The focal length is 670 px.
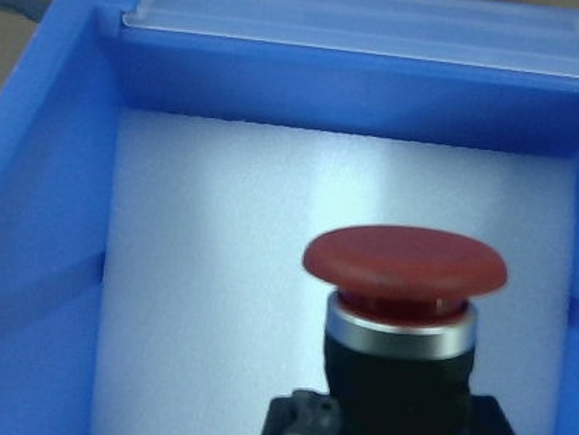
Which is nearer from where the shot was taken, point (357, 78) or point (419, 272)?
point (419, 272)

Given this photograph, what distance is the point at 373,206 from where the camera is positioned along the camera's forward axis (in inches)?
10.09

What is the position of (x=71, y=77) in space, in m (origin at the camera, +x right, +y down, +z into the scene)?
(-0.063, -0.040, 0.196)

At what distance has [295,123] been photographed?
252mm

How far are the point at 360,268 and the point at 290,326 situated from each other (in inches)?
5.19

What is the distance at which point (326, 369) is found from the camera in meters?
0.140

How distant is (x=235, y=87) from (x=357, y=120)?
47mm

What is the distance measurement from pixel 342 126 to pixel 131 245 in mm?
91

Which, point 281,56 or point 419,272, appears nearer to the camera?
point 419,272

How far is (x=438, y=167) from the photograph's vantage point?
0.837 feet

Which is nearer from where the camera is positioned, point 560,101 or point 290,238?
point 560,101

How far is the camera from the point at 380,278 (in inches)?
5.10

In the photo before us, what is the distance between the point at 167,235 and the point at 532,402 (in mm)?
155

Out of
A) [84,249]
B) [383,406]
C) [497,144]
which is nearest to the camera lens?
[383,406]

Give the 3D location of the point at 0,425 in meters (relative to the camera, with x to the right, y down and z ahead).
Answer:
(-0.074, 0.053, 0.179)

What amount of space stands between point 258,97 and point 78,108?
0.061m

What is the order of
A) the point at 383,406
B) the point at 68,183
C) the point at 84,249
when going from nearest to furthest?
the point at 383,406 < the point at 68,183 < the point at 84,249

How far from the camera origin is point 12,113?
17.5cm

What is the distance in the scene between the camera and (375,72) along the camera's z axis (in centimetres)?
21.3

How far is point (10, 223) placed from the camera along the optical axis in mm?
170

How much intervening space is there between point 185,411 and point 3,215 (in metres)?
0.126

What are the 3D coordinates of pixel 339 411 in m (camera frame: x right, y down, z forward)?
(0.010, 0.040, 0.140)

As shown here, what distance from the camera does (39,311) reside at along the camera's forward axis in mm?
197
